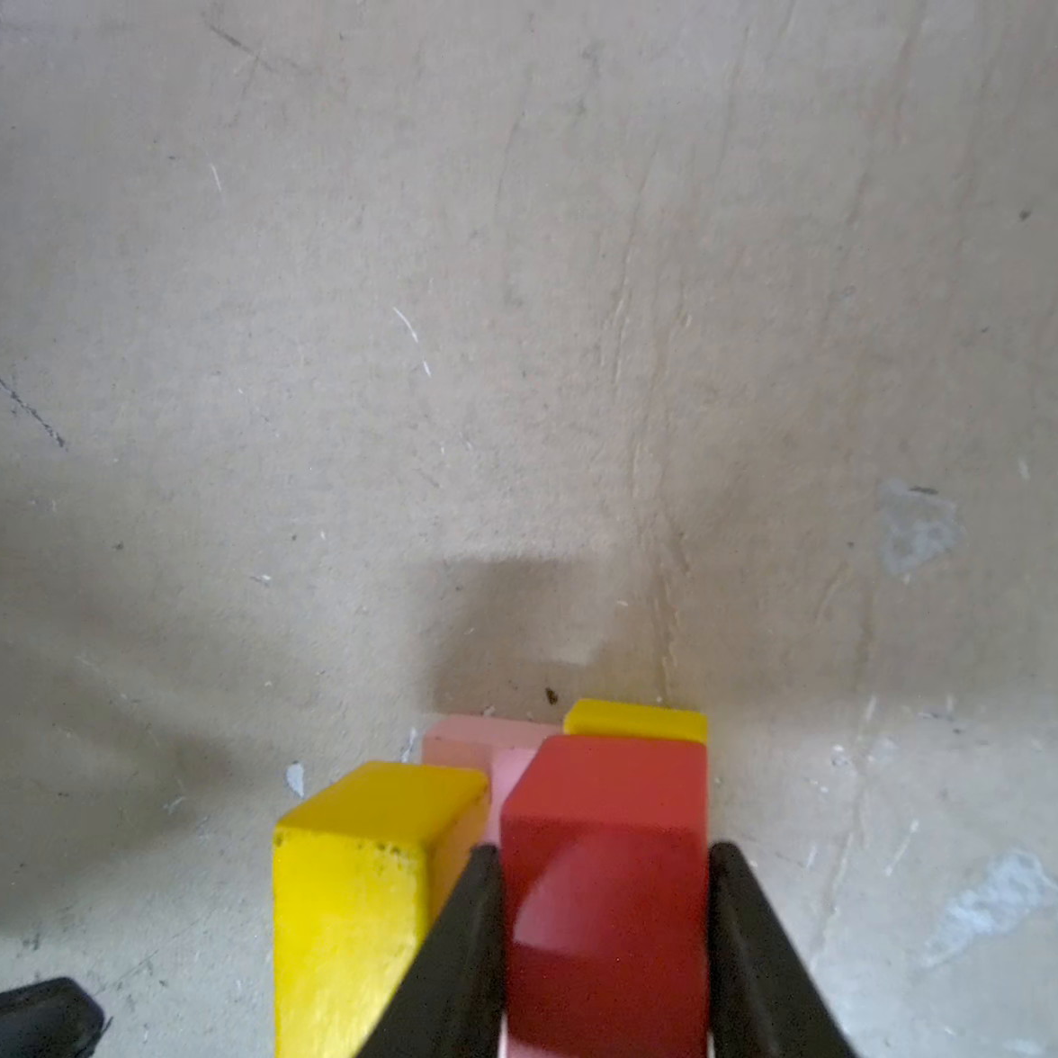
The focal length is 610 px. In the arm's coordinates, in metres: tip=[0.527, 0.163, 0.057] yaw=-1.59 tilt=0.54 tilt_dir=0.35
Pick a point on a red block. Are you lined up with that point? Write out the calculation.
Red block: pixel (602, 874)
Where the gripper would land: (590, 884)
Error right in the image ≈ 0.005 m
Error up in the image ≈ 0.008 m
Image right, in the arm's axes = (cos(yaw), sin(yaw)) = (cos(-1.59), sin(-1.59)) = (-0.019, -1.000)
Image up, in the arm's axes = (-sin(yaw), cos(yaw)) = (1.000, -0.019)
Move = error right · image right + error up · image up = 0.005 · (-0.019, -1.000) + 0.008 · (1.000, -0.019) = (0.008, -0.005) m
New position = tip + move = (0.527, 0.163) + (0.008, -0.005) = (0.535, 0.158) m
Distance to move = √(0.008² + (-0.005)²) = 0.009 m
Lined up (within 0.02 m)? 0.009 < 0.02, so yes
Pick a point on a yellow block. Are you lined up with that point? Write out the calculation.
Yellow block: pixel (374, 845)
Where the gripper would land: (590, 884)
Error right in the image ≈ -0.034 m
Error up in the image ≈ 0.004 m
Image right, in the arm's axes = (cos(yaw), sin(yaw)) = (cos(-1.59), sin(-1.59)) = (-0.019, -1.000)
Image up, in the arm's axes = (-sin(yaw), cos(yaw)) = (1.000, -0.019)
Move = error right · image right + error up · image up = -0.034 · (-0.019, -1.000) + 0.004 · (1.000, -0.019) = (0.005, 0.034) m
New position = tip + move = (0.527, 0.163) + (0.005, 0.034) = (0.532, 0.197) m
Distance to move = √(0.005² + 0.034²) = 0.034 m
Lined up (within 0.02 m)? 0.034 ≥ 0.02, so no
